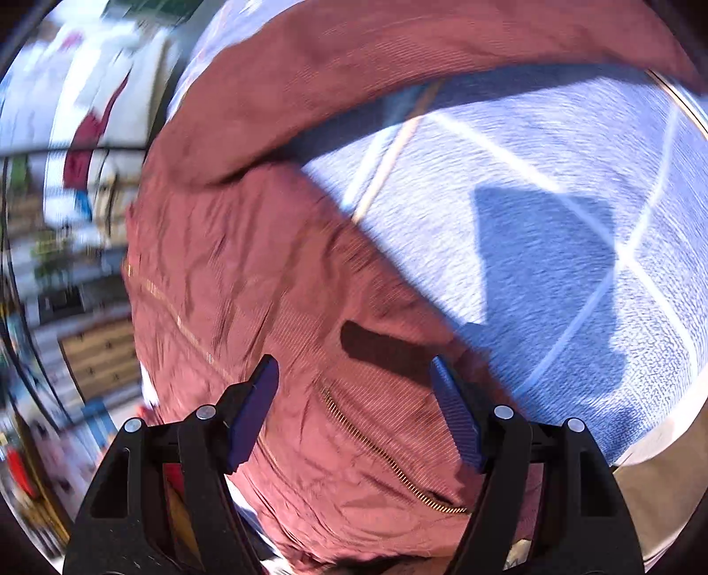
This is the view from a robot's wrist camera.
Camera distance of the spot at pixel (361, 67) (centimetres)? Approximately 10.6 centimetres.
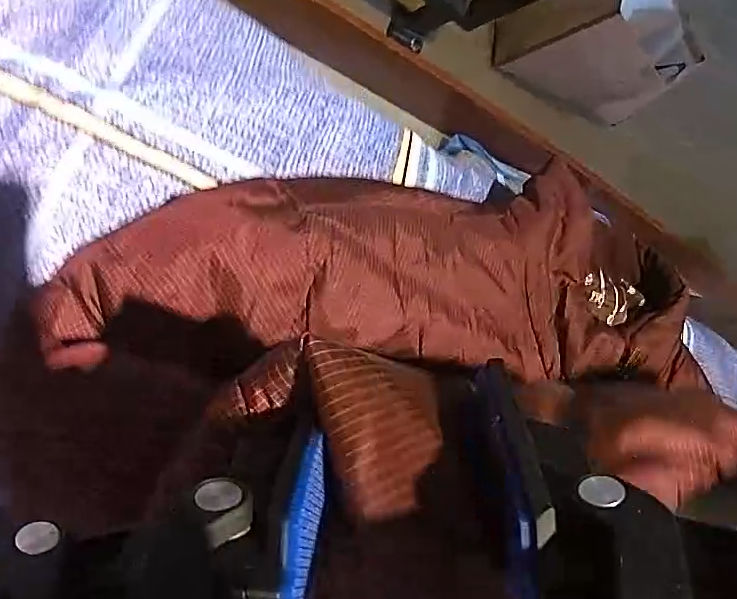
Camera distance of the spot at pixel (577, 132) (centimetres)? Approximately 113.6 centimetres.
